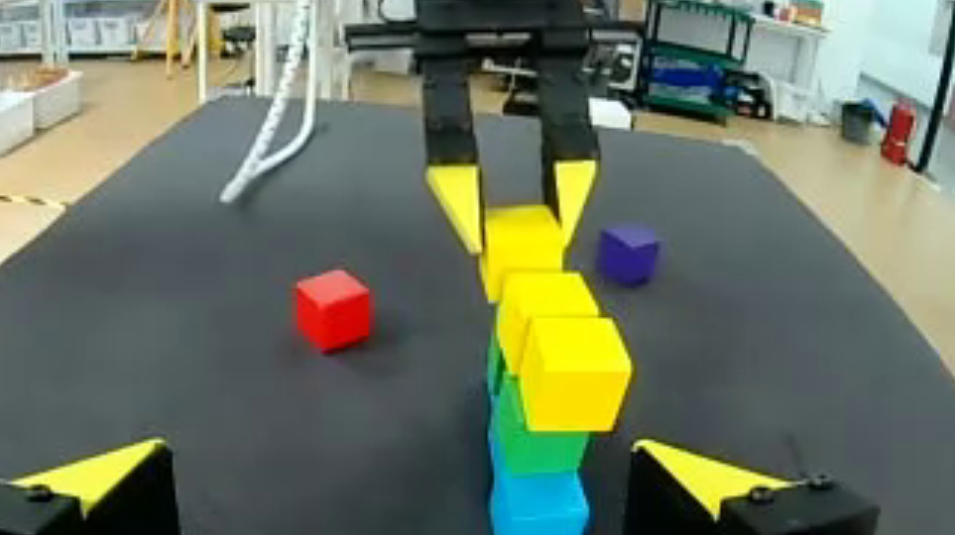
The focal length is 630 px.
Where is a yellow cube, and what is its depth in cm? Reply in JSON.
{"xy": [572, 378], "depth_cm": 19.5}
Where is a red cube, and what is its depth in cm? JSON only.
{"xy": [328, 304], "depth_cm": 32.0}
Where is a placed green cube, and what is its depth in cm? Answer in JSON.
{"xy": [534, 453], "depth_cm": 21.6}
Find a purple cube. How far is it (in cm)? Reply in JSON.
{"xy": [626, 251], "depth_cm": 40.6}
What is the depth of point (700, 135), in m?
3.495
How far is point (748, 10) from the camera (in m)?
3.875
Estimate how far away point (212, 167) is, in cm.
54.6
